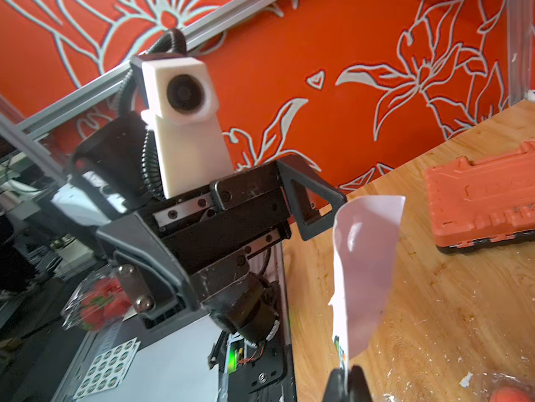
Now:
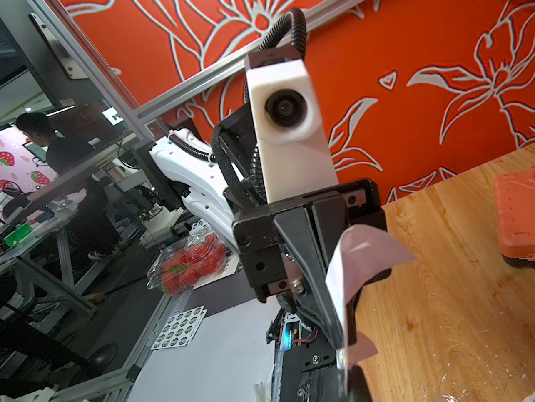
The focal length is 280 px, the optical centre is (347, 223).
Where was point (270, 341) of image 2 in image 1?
[213, 366]
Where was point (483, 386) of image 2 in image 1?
[425, 375]
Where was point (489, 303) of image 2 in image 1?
[427, 293]
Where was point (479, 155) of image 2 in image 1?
[413, 149]
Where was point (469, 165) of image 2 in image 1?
[404, 159]
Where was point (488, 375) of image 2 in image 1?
[428, 364]
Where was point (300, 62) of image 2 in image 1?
moved
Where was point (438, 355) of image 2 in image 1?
[383, 351]
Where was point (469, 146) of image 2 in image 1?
[402, 141]
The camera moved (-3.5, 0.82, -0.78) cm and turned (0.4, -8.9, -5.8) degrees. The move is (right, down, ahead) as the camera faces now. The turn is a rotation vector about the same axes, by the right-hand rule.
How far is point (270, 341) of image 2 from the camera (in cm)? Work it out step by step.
In image 1: (213, 366)
Lens distortion: small, but non-square pixels can throw off triangulation
Estimated depth ~ 55.7 cm
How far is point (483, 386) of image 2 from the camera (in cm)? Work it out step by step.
In image 1: (425, 375)
Lens distortion: small, but non-square pixels can throw off triangulation
Estimated depth ~ 36.1 cm
